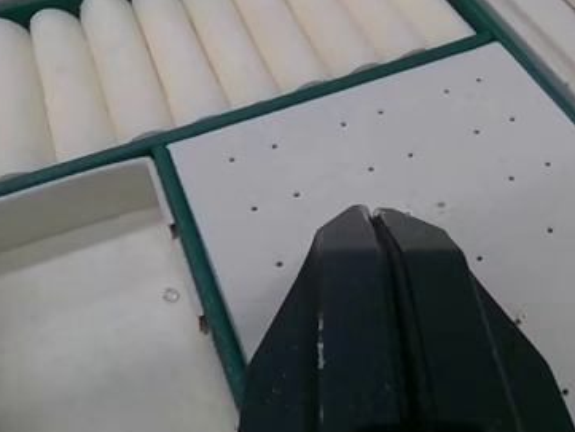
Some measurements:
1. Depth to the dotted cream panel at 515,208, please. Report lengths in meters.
Roughly 0.131 m.
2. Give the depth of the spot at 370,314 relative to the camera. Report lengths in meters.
Depth: 0.068 m.
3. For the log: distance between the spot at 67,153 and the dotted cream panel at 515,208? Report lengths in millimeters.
Just about 101 mm.
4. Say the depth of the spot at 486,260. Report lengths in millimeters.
About 124 mm from the camera.
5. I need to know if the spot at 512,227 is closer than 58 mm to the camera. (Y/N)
N
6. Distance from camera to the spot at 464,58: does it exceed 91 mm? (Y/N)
Y
